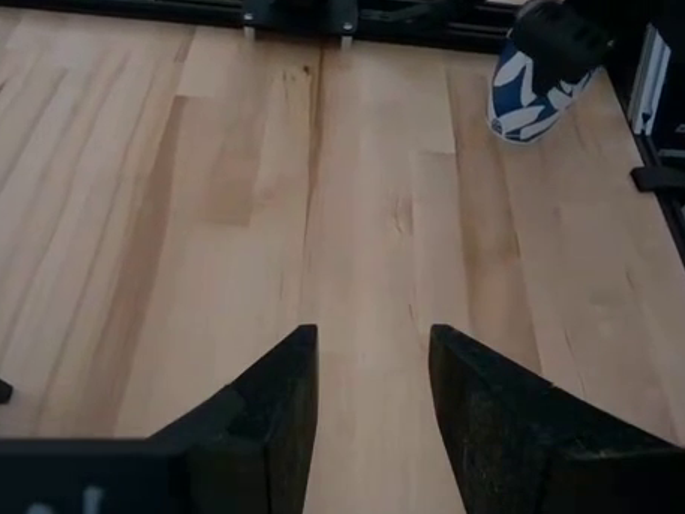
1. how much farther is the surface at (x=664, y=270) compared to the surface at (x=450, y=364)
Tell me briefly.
About 338 mm further away.
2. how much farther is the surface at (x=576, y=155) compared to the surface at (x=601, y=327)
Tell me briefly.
About 105 mm further away.
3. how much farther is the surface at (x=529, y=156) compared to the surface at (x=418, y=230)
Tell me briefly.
About 64 mm further away.
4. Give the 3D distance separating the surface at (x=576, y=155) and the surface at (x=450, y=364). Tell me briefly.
Roughly 476 mm in a straight line.
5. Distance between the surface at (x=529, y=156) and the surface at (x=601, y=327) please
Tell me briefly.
About 186 mm.
